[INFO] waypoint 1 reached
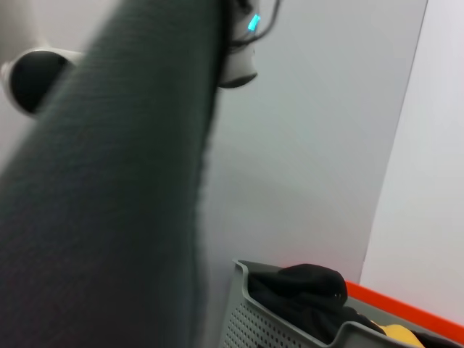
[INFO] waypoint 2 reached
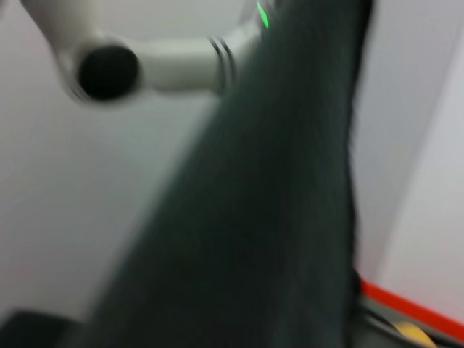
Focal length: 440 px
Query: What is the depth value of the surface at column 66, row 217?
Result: 67.9 centimeters or so.
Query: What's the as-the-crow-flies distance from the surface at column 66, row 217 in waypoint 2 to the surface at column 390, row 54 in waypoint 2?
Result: roughly 62.0 centimeters
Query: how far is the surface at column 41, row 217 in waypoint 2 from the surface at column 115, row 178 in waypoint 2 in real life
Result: approx 12.4 centimeters
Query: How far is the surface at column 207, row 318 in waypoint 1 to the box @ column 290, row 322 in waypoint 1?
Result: Best guess: 22.6 centimeters.
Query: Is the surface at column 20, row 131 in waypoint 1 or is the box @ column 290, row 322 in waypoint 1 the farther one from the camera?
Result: The surface at column 20, row 131 in waypoint 1, by depth.
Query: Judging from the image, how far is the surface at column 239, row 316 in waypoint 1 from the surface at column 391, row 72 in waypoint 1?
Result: Around 52.2 centimeters, point to point.
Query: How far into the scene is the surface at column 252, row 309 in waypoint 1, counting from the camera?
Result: Around 60.6 centimeters.
